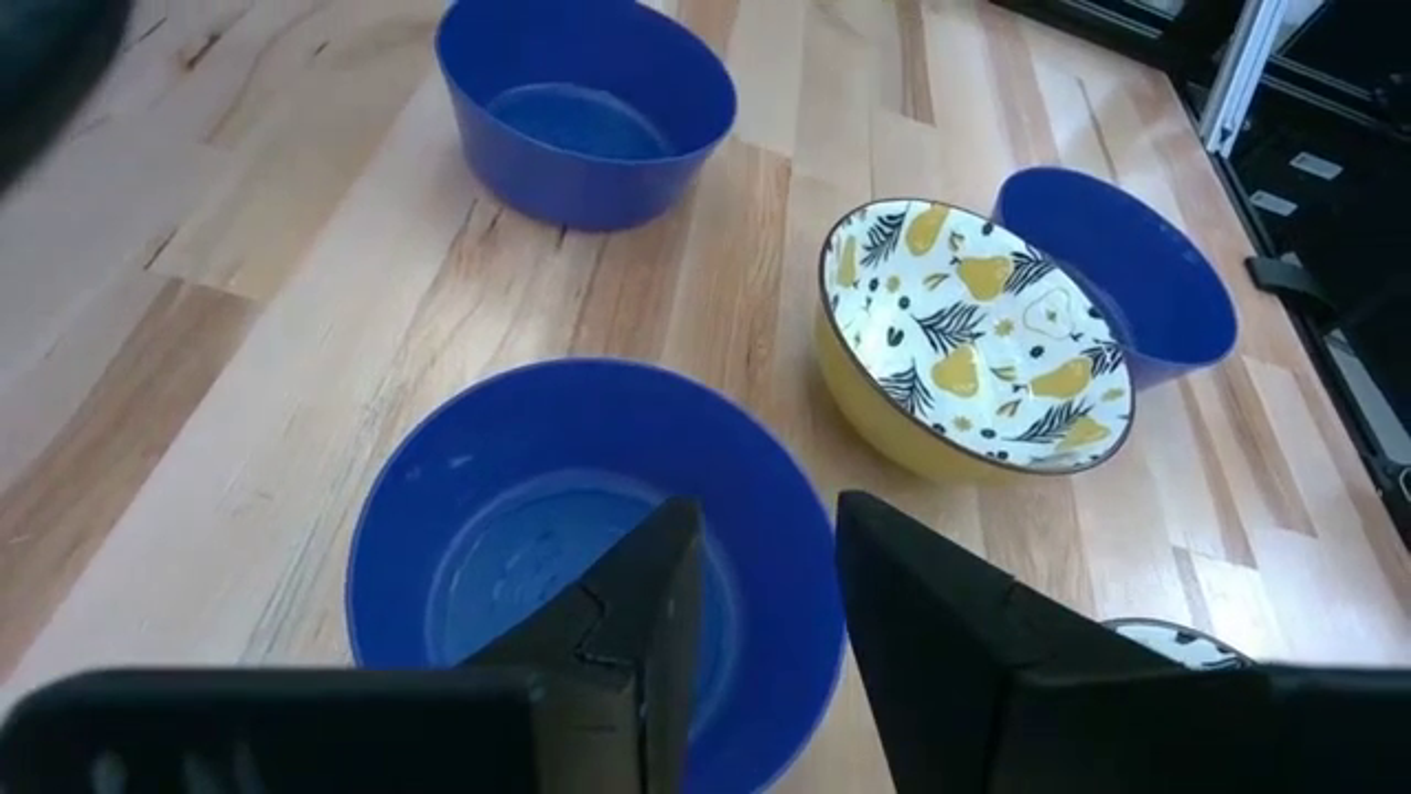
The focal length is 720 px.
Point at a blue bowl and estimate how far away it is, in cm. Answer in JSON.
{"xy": [589, 87], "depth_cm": 34.4}
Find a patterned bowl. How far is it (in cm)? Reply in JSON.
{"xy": [973, 365], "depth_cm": 30.0}
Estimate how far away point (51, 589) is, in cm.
17.7
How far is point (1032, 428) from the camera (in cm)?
27.5
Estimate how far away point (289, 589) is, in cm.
19.3
